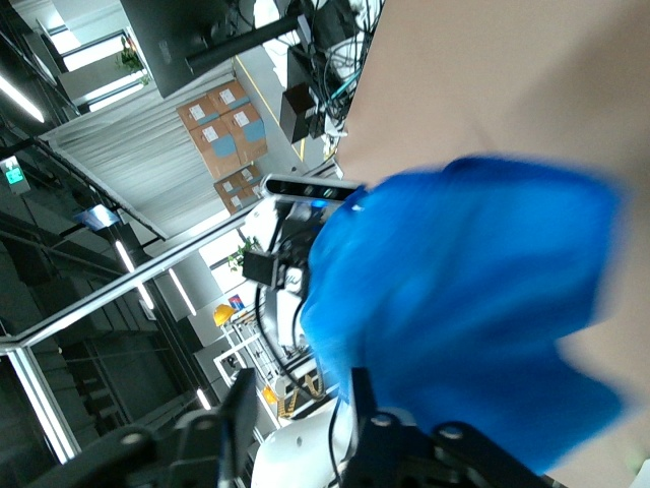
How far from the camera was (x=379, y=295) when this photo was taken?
0.16m

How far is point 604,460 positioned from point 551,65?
0.85 meters

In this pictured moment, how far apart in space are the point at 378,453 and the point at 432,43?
2.329 feet

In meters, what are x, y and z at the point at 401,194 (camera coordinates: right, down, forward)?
(0.031, -0.021, 0.165)

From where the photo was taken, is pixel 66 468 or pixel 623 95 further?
pixel 623 95

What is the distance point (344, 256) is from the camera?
163 millimetres

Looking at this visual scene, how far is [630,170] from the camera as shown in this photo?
47.6 centimetres

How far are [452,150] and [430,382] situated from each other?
2.256ft

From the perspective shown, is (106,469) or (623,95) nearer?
(106,469)

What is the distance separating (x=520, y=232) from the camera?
6.27 inches

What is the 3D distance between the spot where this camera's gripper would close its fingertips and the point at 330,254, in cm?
5.7

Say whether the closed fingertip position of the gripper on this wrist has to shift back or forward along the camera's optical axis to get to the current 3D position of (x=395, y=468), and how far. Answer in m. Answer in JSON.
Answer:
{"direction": "back", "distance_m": 0.073}

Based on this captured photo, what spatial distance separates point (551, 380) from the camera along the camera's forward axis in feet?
0.51

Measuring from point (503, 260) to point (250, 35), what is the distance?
1069mm

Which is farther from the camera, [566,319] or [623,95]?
[623,95]

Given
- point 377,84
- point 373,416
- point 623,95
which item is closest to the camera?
point 373,416

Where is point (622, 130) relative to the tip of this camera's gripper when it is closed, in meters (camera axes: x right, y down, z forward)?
(0.359, -0.196, 0.296)

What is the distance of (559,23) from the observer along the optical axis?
458mm

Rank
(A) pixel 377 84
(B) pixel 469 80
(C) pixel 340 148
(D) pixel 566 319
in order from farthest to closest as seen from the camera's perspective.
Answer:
(C) pixel 340 148 → (A) pixel 377 84 → (B) pixel 469 80 → (D) pixel 566 319

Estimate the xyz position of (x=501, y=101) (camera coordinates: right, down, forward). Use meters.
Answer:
(0.265, -0.221, 0.596)

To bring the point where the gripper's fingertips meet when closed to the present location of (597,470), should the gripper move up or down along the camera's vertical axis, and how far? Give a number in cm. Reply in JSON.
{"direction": "down", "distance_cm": 46.3}

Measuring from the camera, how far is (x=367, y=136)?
107.8cm

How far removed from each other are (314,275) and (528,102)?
529 millimetres

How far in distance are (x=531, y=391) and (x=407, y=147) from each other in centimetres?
81.8

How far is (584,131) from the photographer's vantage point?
0.50 meters

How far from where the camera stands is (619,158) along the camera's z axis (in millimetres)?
481

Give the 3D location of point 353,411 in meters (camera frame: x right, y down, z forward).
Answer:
(0.009, 0.055, 0.129)
